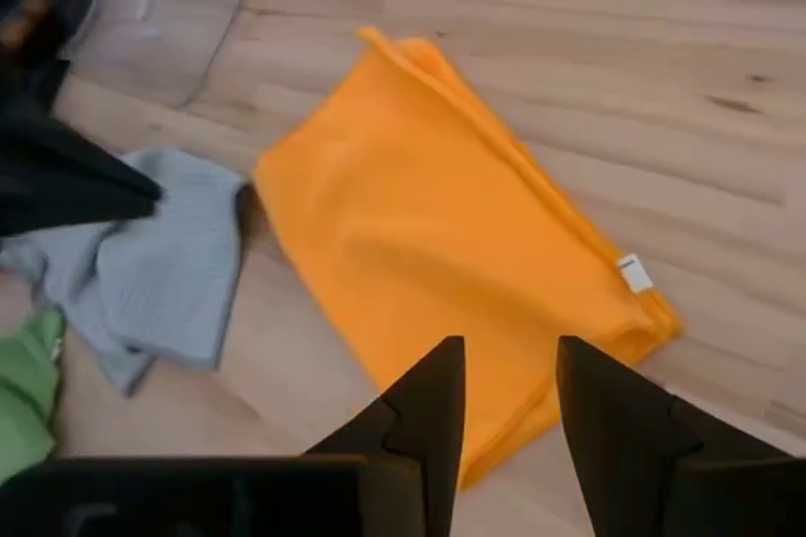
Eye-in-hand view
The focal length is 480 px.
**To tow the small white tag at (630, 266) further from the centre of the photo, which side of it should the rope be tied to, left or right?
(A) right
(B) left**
A

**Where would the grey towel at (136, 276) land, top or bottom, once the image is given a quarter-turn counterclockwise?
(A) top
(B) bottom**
B

